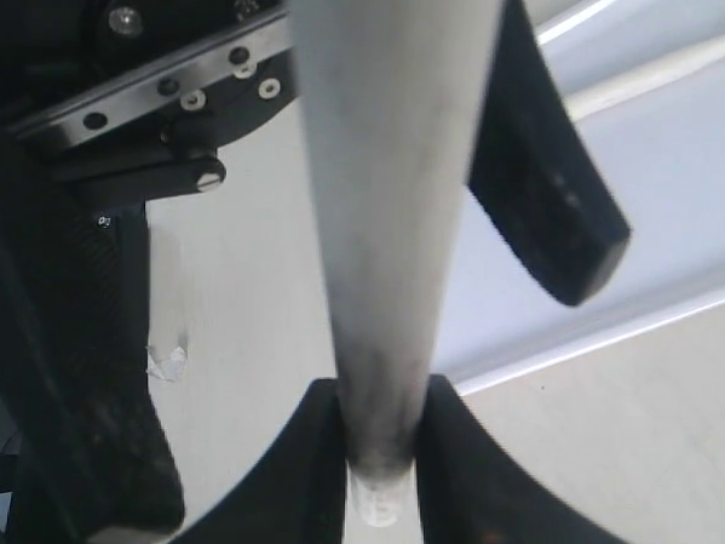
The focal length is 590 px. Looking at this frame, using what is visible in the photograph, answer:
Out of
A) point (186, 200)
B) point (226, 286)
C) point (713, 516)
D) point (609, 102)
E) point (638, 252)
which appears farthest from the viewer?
point (186, 200)

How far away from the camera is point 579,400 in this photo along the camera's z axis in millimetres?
276

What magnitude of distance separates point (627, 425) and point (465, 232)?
0.131 metres

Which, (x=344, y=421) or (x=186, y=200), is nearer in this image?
(x=344, y=421)

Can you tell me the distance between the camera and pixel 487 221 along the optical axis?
0.335 meters

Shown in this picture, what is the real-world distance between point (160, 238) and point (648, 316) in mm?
375

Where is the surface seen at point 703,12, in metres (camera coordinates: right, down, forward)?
(0.178, -0.135, 0.308)

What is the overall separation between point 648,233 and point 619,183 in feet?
0.103

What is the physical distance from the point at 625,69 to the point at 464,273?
5.48 inches

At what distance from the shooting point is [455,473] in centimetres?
8.2

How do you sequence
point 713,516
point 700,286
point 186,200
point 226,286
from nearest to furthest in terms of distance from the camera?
point 713,516 → point 700,286 → point 226,286 → point 186,200

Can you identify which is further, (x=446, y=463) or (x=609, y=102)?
(x=609, y=102)

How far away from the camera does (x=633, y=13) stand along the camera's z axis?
12.97 inches

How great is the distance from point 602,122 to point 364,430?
27.3 cm

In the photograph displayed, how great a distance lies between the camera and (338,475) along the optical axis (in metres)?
0.100

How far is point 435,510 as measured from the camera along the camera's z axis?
93mm

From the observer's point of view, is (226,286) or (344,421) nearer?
(344,421)

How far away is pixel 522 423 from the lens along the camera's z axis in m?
0.285

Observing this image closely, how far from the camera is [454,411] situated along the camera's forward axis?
0.328 ft

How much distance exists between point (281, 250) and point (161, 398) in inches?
5.28

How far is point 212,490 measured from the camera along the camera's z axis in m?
0.371

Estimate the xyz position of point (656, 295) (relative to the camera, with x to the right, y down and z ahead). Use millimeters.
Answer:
(133, 10, 271)

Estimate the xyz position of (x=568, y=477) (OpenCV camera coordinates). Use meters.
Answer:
(0.091, 0.091, 0.266)
